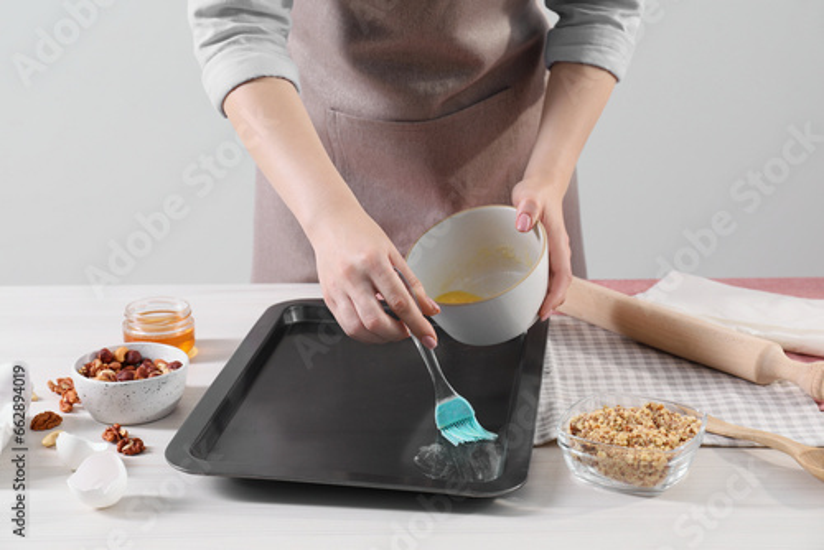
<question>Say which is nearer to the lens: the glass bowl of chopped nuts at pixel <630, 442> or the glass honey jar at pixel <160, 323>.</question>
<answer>glass bowl of chopped nuts</answer>
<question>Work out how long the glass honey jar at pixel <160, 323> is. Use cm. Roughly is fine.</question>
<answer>7</answer>
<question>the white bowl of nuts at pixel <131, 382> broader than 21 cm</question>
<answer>no</answer>
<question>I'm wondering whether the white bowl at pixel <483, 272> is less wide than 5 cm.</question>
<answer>no</answer>
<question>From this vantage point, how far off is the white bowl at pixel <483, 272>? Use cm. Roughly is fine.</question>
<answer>140</answer>
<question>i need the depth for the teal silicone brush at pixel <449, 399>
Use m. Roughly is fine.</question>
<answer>1.29</answer>
